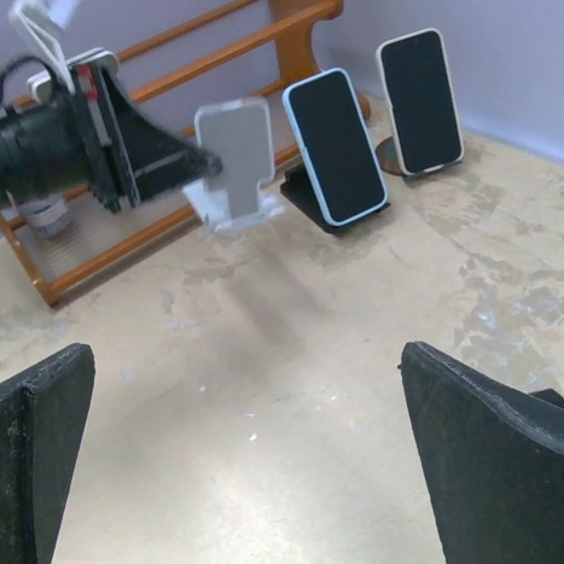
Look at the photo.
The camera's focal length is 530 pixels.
Please, the length of the phone at column 411, row 54, in cm? Just the number.
14.9
